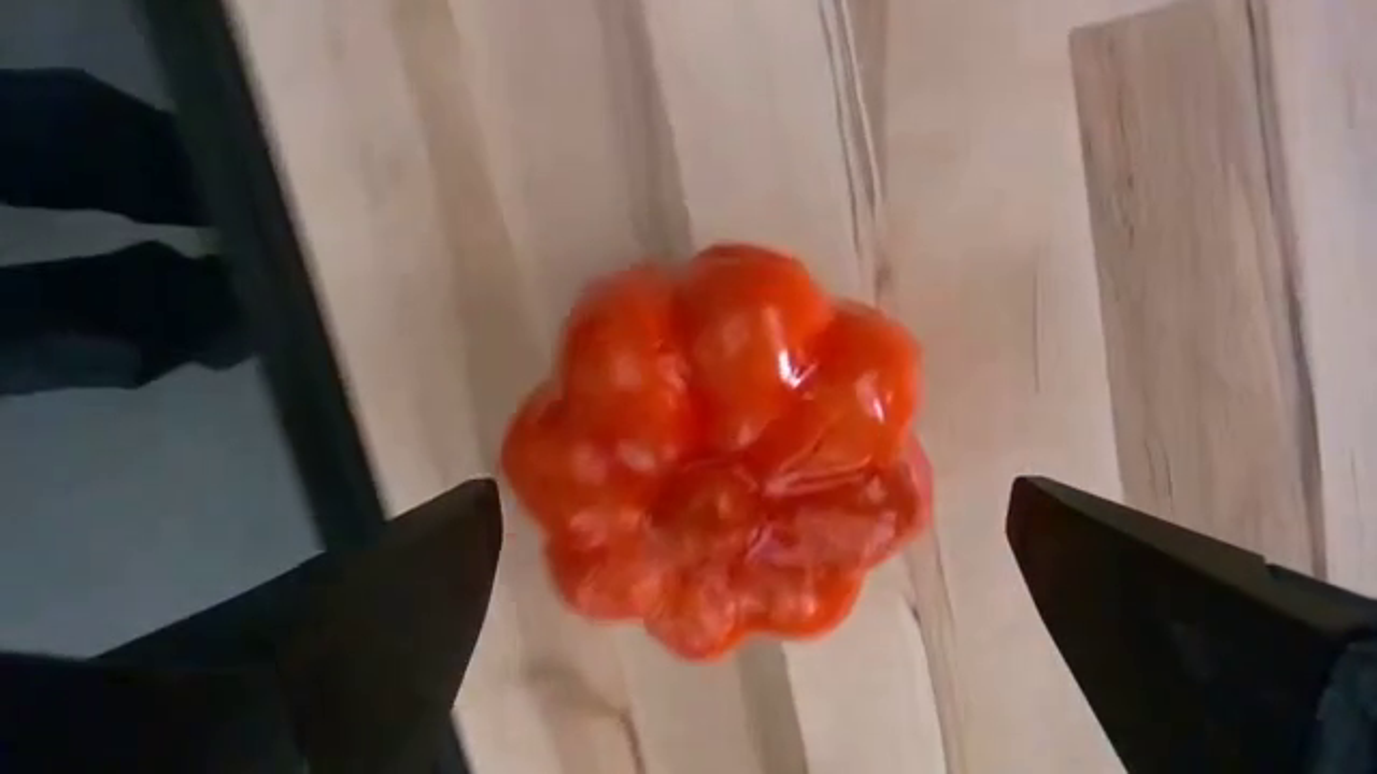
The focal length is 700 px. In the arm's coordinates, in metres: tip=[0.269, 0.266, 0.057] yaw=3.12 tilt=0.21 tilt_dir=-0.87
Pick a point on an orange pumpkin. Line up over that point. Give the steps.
Orange pumpkin: pixel (721, 439)
Going straight down, the gripper lands at: (770, 493)
Gap right in the image ~ -0.008 m
Gap up in the image ~ 0.009 m
Image right, in the arm's axes = (cos(yaw), sin(yaw)) = (cos(3.12), sin(3.12)) = (-1.000, 0.022)
Image up, in the arm's axes = (-sin(yaw), cos(yaw)) = (-0.022, -1.000)
Move = gap right * image right + gap up * image up = -0.008 * (-1.000, 0.022) + 0.009 * (-0.022, -1.000) = (0.008, -0.009) m
Target = tip + move = (0.269, 0.266) + (0.008, -0.009) = (0.277, 0.257) m
Length of the move = sqrt(0.008**2 + (-0.009)**2) = 0.012 m
Already lined up (within 0.02 m)? 0.012 < 0.02, so yes
